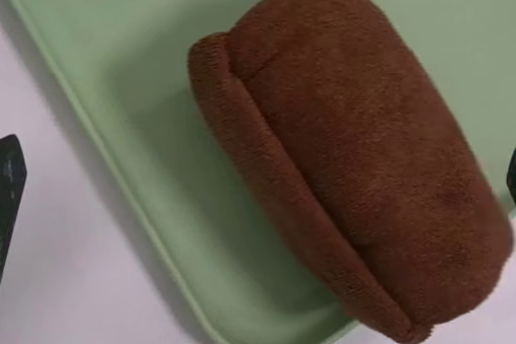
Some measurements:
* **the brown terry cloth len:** 0.120 m
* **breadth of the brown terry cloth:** 0.072 m
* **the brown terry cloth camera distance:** 0.207 m
